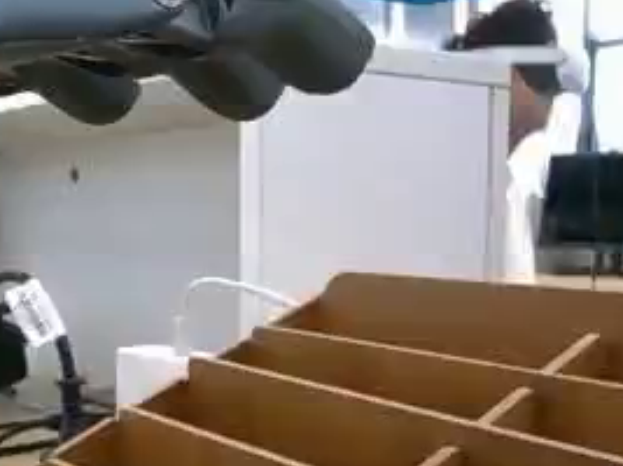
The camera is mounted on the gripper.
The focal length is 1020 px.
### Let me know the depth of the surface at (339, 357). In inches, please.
It's roughly 10.6 in from the lens.

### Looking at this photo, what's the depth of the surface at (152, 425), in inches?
Looks like 9.7 in.

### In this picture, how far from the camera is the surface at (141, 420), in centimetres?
25.0 cm from the camera.

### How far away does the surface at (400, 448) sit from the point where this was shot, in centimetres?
The depth is 22.1 cm.

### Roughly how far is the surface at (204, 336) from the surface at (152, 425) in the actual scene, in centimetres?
roughly 22.9 cm

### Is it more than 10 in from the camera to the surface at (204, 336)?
yes

